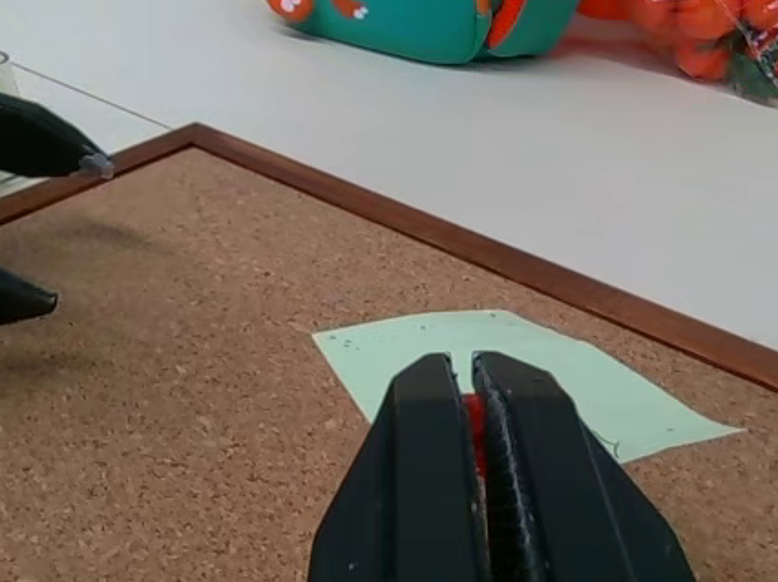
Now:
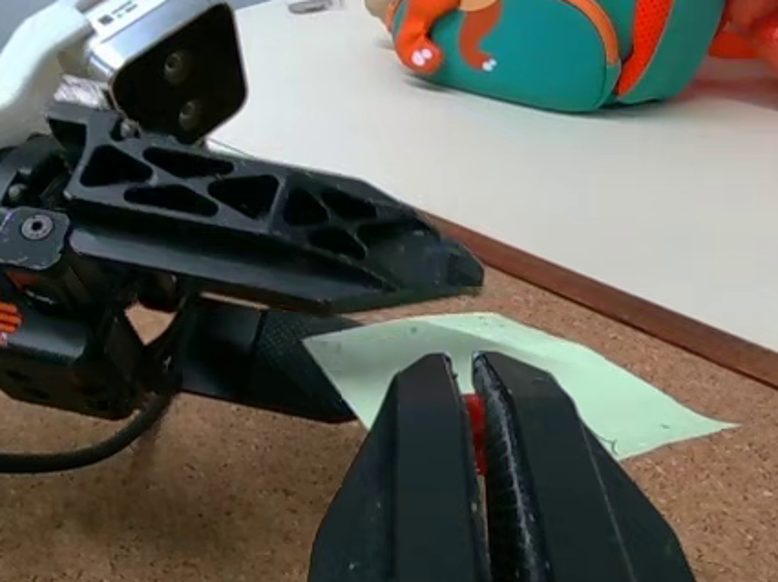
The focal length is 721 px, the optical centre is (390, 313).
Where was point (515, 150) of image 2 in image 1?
[384, 99]
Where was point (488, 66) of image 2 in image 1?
[359, 14]
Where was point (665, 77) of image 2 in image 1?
[535, 31]
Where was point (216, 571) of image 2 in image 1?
[4, 534]
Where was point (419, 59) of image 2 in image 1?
[288, 5]
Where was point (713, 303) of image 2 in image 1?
[569, 248]
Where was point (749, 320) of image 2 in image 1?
[604, 264]
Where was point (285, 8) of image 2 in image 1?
out of view
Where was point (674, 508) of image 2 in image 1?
hidden
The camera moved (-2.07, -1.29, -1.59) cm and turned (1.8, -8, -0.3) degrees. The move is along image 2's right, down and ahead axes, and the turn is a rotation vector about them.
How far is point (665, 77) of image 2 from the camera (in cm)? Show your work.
Same point in image 1: (535, 31)
Lens distortion: small
With the camera's turn undone = (535, 31) rotated by (-1.8, 8, 0.3) degrees = (643, 47)
Parallax in y = 47 - 77 = -30 px
Pixels from centre = 47 - 313 = -266 px
Depth = (focal length * move down - pixels from centre * move ahead) / parallax = (721 * (-1.29) - (-266) * (-1.59)) / (-30) = (-930.09 - 422.94) / (-30) = -1353.03 / (-30) = 45.1 cm
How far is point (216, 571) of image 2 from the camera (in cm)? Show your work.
Same point in image 1: (4, 534)
Lens distortion: small
With the camera's turn undone = (4, 534) rotated by (-1.8, 8, 0.3) degrees = (121, 543)
Parallax in x = 121 - 216 = -95 px
Pixels from centre = 121 - 390 = -269 px
Depth = (focal length * move right - pixels from centre * move ahead) / parallax = (721 * (-2.07) - (-269) * (-1.59)) / (-95) = (-1492.47 - 427.71) / (-95) = -1920.18 / (-95) = 20.2 cm
